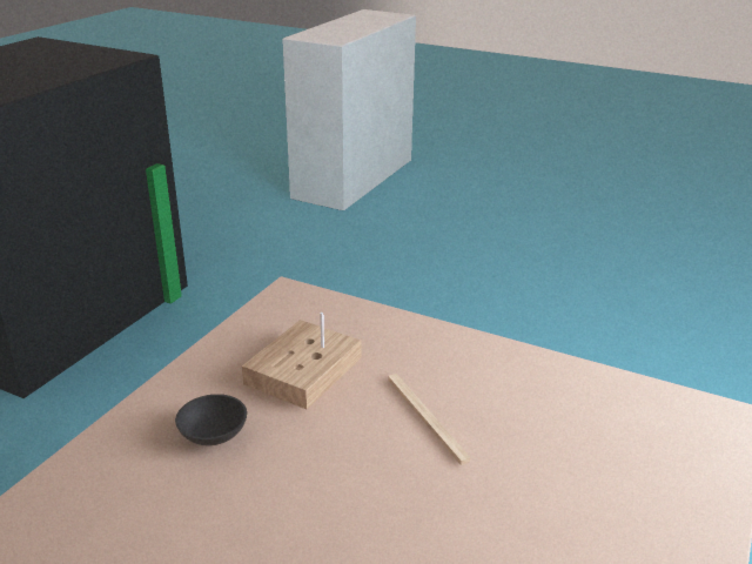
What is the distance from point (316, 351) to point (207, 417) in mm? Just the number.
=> 168
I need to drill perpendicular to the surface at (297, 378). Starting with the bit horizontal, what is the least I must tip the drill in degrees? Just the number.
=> 90
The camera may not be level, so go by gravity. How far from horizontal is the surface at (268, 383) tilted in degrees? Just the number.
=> 89
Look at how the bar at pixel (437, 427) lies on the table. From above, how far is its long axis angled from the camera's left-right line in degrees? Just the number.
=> 63
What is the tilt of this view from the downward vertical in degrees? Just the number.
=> 60
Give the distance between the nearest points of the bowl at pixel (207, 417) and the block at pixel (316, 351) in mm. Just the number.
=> 53
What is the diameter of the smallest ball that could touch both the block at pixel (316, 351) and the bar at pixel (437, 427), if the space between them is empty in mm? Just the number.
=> 57
